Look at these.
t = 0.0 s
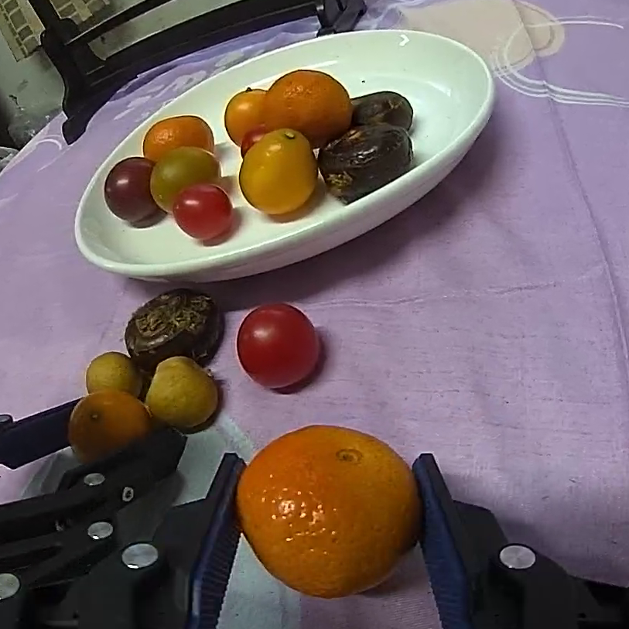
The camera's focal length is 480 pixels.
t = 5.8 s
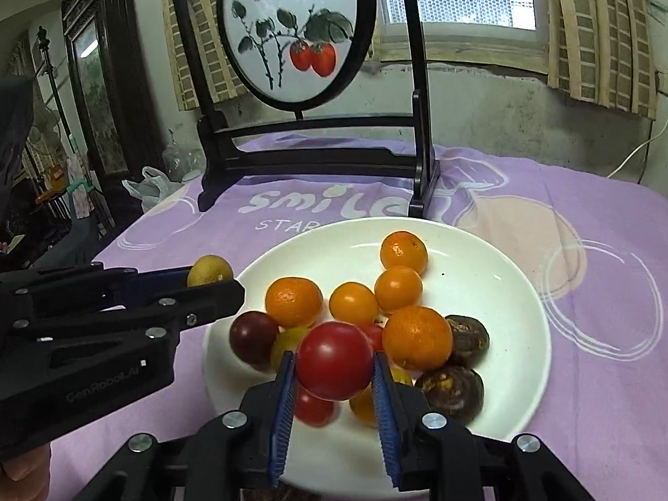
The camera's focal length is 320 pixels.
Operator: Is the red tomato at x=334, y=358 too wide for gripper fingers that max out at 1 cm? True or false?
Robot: True.
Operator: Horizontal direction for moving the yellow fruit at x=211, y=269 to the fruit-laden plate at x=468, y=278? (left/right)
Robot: Right.
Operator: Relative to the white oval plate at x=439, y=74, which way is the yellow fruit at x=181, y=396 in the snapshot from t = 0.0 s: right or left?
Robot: Left.
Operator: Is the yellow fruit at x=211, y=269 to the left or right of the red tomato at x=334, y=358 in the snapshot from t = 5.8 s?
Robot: Left.
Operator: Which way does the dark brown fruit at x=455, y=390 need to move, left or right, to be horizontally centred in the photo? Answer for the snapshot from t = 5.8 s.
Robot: Left.
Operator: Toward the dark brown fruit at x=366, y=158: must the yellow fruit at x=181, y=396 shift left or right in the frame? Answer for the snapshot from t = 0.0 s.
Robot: Right.
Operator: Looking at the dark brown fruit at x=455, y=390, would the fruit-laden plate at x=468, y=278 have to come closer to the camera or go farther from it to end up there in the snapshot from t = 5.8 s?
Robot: Closer.
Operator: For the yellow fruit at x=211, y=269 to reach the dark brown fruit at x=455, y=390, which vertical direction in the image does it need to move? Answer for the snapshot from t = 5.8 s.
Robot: Down.
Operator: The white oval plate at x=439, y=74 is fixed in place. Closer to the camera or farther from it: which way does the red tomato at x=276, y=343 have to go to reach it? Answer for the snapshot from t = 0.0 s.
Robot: Farther.
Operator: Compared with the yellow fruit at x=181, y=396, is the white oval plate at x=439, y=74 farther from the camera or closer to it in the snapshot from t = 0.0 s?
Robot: Farther.
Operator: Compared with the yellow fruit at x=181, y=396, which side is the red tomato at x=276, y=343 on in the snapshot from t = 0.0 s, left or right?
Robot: Right.
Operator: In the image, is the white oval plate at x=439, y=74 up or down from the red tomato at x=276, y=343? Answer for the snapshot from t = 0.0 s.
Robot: Up.
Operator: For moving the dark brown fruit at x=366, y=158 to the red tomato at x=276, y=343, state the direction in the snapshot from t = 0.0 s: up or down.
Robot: Down.
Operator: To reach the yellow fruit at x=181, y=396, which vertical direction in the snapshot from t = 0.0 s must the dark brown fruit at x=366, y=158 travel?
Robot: Down.
